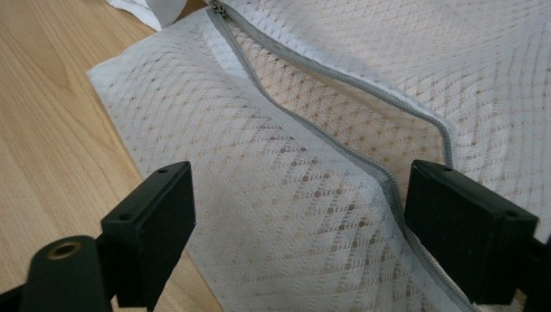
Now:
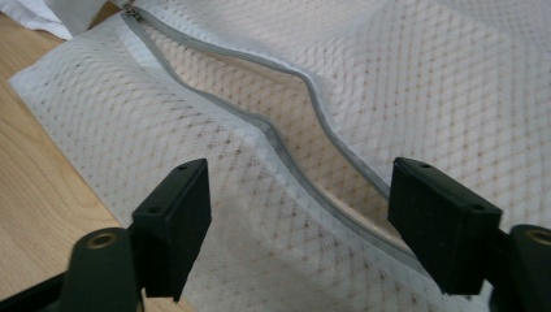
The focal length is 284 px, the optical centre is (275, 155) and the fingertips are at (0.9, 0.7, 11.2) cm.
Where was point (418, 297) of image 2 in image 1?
out of view
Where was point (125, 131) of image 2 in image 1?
[204, 143]
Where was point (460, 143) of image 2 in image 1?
out of view
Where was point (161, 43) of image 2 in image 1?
[249, 48]
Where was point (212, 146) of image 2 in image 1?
[308, 178]
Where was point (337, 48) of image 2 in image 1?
[466, 87]
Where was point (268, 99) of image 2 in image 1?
[374, 136]
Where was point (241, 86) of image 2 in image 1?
[341, 115]
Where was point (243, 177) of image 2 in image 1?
[343, 222]
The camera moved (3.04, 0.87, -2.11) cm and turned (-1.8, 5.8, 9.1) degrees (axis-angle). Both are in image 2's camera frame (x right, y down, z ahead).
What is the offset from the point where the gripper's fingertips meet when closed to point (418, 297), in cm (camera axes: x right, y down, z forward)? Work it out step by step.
Match in image 1: out of view, so can't triangulate
Depth ~ 10.8 cm
Right of the camera = (x - centre x) * depth / focal length = (418 - 275) * 10.8 / 284 = 5.4 cm
Down from the camera = (y - centre y) * depth / focal length = (297 - 155) * 10.8 / 284 = 5.4 cm
Offset = (right, down, depth) - fingertips = (5.4, 5.4, 10.8) - (0.9, 0.7, 11.2) = (4.5, 4.7, -0.4) cm
Between the fingers? no
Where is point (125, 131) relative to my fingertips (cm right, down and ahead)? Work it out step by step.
Match in image 1: (204, 143)
Lens distortion: small
With the camera's turn undone = (204, 143) rotated by (1.8, -5.8, -9.1) degrees = (171, 148)
Shift in x = 171 - 125 = 46 px
Pixels from centre = 171 - 275 = -104 px
Depth = (focal length * move right - pixels from centre * move ahead) / shift = (284 * 3.04 - (-104) * (-2.11)) / 46 = (863.36 - 219.44) / 46 = 643.92 / 46 = 14.0 cm
Right of the camera = (x - centre x) * depth / focal length = (125 - 275) * 14.0 / 284 = -7.4 cm
Down from the camera = (y - centre y) * depth / focal length = (131 - 155) * 14.0 / 284 = -1.2 cm
Offset = (right, down, depth) - fingertips = (-7.4, -1.2, 14.0) - (0.9, 0.7, 11.2) = (-8.3, -1.9, 2.8) cm
Between the fingers? no
